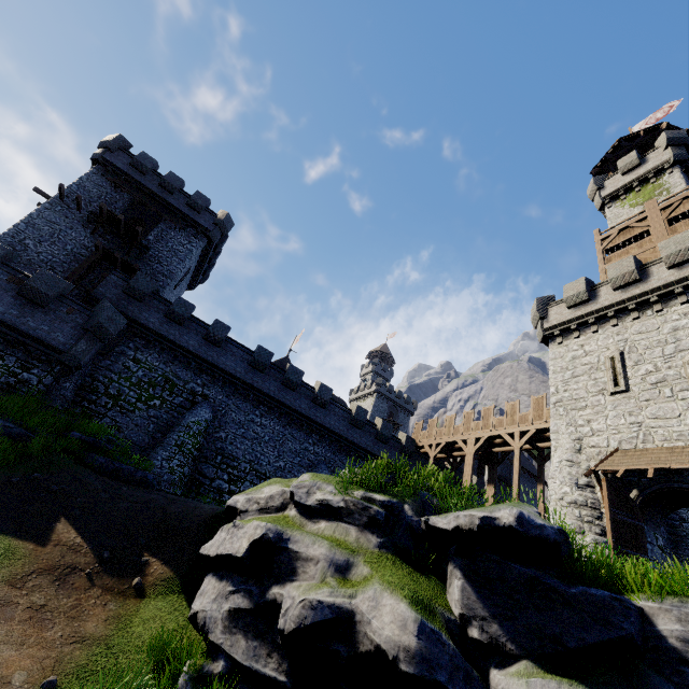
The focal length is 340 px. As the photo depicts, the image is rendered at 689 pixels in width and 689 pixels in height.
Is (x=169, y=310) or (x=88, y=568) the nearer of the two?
(x=88, y=568)

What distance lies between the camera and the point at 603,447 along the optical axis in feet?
54.2

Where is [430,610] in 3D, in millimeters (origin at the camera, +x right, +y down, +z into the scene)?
(1690, 5260, 6801)

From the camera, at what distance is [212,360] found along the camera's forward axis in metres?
25.6

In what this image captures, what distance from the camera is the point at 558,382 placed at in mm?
20359

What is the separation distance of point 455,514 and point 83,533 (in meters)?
11.8

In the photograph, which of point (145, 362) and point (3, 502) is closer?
point (3, 502)

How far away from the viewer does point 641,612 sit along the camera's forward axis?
6.61 meters

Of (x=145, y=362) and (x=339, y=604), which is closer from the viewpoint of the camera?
(x=339, y=604)

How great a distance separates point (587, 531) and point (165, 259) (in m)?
32.4

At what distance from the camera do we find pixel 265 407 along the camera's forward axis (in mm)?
27062

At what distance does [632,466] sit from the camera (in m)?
14.5

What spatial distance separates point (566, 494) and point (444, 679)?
13.5 meters

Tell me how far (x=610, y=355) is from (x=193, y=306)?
26725 millimetres

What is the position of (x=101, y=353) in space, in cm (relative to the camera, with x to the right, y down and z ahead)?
(-1546, 58, 2194)

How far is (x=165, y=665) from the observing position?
8.41 meters

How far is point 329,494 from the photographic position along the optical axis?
30.5 feet

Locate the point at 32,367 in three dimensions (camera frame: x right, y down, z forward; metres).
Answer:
(-16.36, 1.21, 18.08)

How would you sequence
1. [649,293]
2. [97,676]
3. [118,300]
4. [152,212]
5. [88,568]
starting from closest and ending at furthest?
[97,676] < [88,568] < [649,293] < [118,300] < [152,212]

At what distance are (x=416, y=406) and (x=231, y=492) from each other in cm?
5601

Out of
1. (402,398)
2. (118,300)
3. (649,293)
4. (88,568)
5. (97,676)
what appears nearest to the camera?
(97,676)

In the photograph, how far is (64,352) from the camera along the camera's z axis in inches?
732

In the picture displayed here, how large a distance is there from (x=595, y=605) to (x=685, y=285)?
59.0 ft
